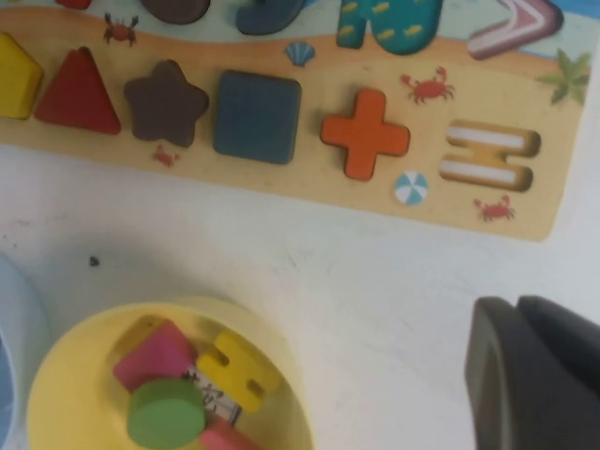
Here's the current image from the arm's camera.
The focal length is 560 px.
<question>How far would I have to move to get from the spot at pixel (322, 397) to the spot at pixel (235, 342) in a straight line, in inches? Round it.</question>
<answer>approx. 2in</answer>
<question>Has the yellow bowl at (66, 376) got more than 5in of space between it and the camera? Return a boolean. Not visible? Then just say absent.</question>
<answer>true</answer>
